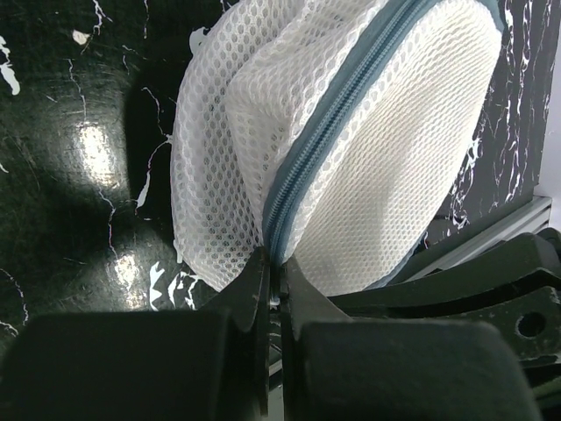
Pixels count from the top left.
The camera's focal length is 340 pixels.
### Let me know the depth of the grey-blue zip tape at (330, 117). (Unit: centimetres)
11.6 centimetres

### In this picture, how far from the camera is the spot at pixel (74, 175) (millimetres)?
154 millimetres

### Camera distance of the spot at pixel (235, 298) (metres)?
0.091 metres

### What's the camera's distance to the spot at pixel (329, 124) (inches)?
4.6 inches

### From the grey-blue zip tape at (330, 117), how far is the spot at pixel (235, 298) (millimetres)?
67 millimetres

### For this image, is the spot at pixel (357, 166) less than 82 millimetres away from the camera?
no

